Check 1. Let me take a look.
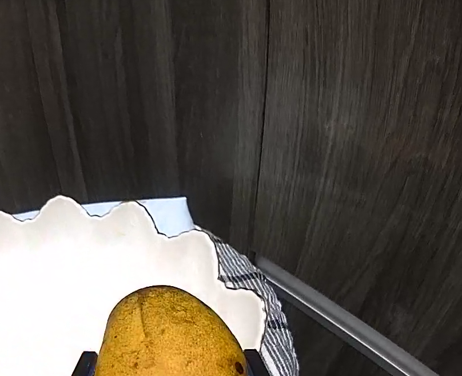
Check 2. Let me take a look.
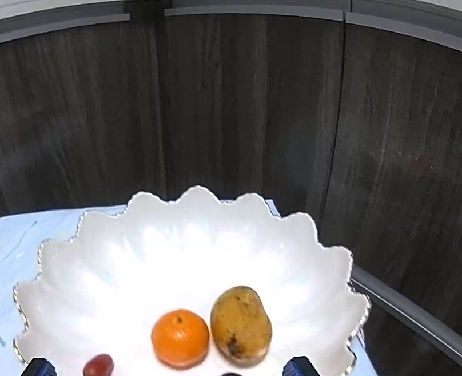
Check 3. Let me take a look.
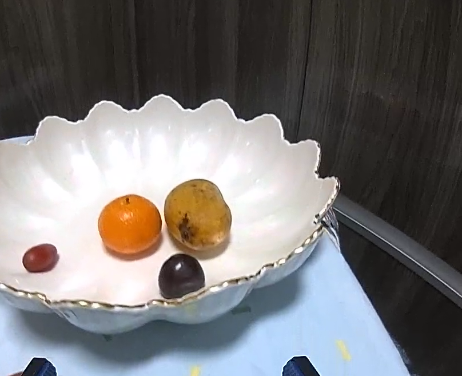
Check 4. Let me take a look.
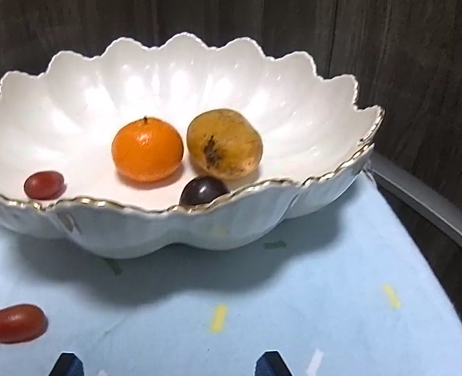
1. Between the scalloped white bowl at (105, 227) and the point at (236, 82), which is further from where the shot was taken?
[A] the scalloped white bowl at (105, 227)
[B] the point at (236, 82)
[B]
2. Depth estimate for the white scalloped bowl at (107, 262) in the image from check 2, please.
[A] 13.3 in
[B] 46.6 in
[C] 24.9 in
[A]
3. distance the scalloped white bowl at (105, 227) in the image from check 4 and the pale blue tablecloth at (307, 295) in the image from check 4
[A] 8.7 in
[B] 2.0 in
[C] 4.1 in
[C]
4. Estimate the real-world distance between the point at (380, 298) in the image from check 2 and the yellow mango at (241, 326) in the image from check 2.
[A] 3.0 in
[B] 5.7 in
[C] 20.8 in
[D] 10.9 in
[D]
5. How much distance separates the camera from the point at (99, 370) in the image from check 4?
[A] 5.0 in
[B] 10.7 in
[A]
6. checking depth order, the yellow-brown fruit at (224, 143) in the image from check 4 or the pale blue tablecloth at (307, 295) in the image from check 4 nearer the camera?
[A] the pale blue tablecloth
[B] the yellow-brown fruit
[A]
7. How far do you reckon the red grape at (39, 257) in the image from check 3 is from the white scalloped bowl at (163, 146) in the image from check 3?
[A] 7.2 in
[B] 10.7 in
[A]
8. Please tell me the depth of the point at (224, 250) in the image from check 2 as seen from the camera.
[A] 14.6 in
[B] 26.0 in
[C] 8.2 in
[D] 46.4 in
[A]
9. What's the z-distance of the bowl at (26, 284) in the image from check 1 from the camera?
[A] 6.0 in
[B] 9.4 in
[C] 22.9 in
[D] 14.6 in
[B]
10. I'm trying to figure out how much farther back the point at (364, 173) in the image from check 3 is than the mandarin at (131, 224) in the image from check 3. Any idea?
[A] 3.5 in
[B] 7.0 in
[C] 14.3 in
[B]
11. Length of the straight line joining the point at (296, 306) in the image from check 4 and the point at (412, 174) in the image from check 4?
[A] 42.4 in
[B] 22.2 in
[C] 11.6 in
[C]
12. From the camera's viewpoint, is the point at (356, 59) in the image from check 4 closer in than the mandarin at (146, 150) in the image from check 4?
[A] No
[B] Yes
[A]
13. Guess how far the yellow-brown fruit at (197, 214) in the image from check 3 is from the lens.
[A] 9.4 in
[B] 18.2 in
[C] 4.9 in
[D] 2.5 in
[A]
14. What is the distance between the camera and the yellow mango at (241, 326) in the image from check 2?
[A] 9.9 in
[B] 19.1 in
[A]
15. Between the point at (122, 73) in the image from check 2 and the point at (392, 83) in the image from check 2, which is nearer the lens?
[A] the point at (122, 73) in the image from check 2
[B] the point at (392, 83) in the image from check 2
[B]
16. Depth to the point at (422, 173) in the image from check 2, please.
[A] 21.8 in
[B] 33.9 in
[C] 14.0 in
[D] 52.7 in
[C]
